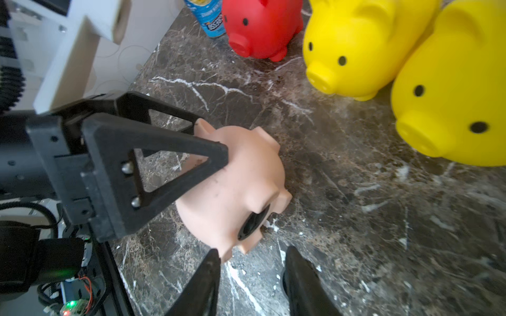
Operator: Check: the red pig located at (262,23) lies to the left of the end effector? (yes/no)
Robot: No.
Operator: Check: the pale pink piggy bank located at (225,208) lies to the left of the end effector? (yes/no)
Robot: Yes.
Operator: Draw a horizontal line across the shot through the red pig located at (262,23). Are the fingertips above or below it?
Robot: Below.
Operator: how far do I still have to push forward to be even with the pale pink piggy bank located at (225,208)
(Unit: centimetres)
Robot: 4.6 cm.
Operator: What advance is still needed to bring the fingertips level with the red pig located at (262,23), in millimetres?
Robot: 198 mm.
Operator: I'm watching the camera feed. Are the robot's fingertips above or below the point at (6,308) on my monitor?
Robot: Above.
